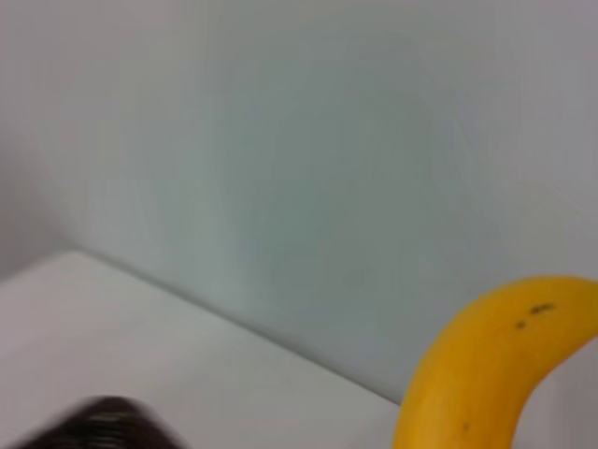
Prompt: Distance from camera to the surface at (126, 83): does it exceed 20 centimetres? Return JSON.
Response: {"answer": true}

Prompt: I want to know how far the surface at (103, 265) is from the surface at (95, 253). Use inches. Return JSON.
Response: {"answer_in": 0.7}

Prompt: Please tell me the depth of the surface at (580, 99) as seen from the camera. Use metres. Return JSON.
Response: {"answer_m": 0.248}

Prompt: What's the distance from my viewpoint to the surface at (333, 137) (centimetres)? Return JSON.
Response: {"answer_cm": 36.1}

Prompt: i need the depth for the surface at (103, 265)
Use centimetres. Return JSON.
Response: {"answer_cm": 68.6}

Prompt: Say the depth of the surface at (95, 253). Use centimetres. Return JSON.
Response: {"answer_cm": 68.9}

